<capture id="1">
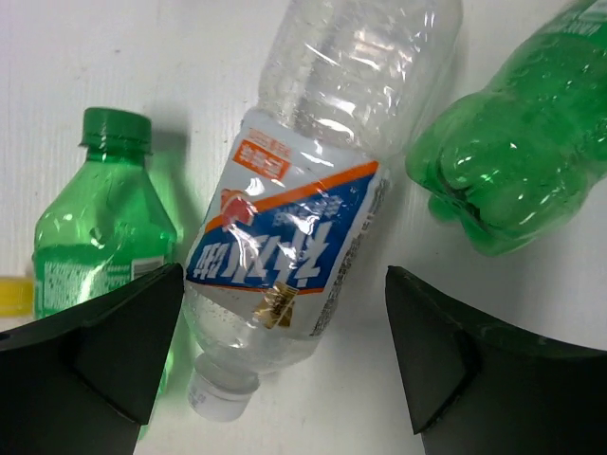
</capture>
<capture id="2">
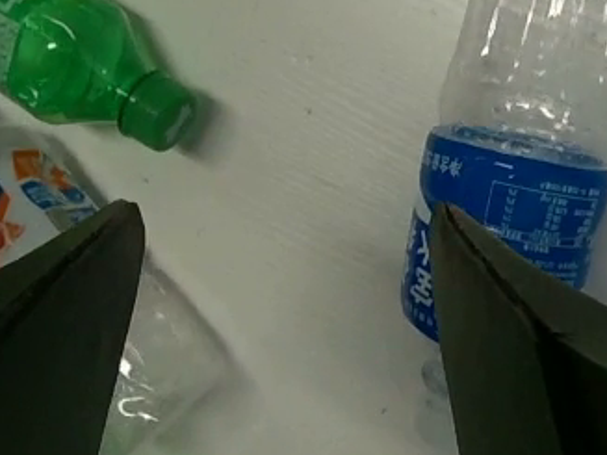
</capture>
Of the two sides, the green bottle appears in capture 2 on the left.
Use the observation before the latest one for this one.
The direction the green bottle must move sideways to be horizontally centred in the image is left.
